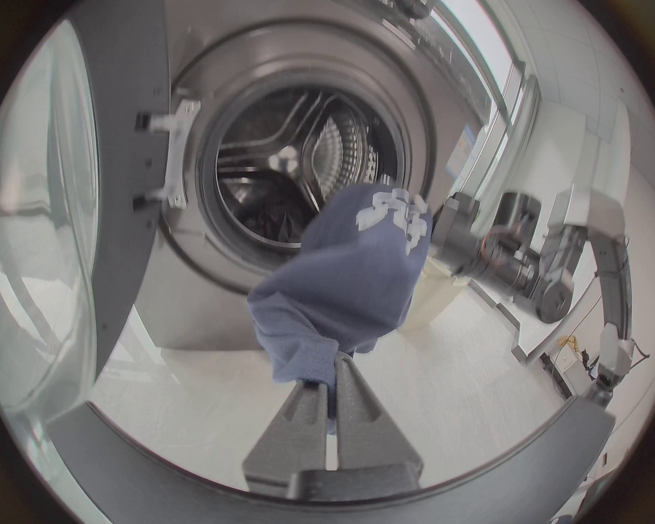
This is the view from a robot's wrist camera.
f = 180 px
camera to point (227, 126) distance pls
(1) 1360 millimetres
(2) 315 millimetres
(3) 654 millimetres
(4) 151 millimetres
(4) 151 millimetres
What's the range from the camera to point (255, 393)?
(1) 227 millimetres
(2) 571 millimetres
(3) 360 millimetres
(3) 360 millimetres
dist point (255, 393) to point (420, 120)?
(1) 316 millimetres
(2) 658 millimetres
(2) 658 millimetres
